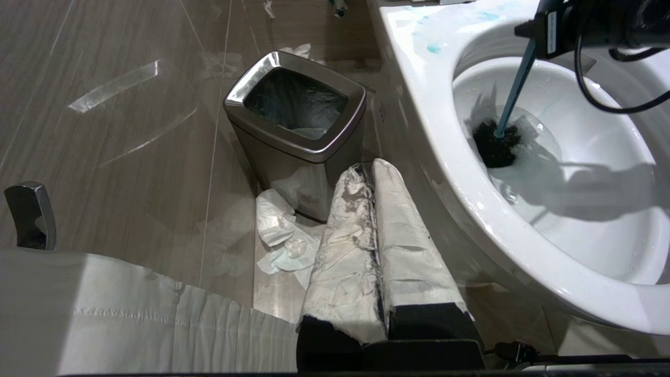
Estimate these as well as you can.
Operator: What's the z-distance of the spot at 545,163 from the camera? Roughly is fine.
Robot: About 58 centimeters.
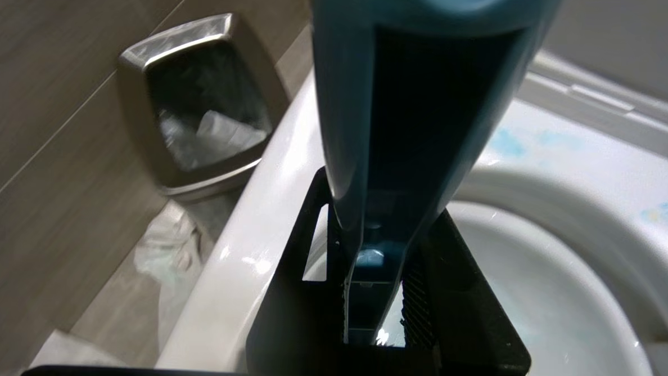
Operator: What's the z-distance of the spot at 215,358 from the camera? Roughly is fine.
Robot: About 21 centimeters.
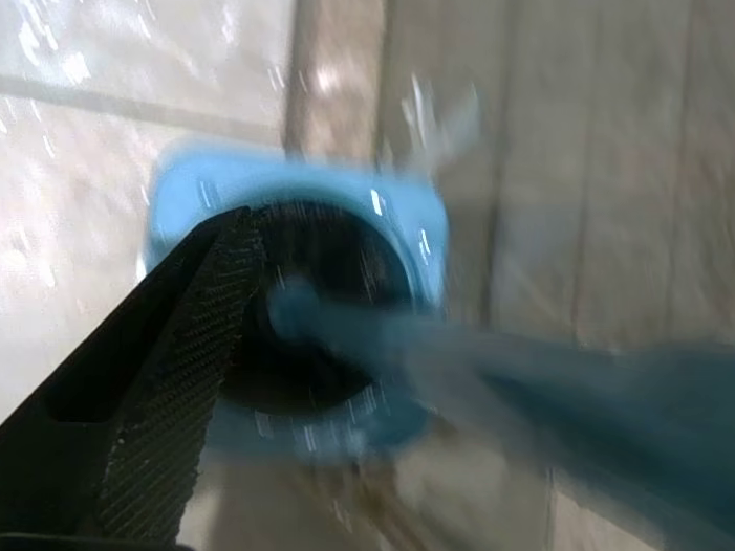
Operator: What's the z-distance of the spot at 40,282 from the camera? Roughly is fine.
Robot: About 35 centimeters.
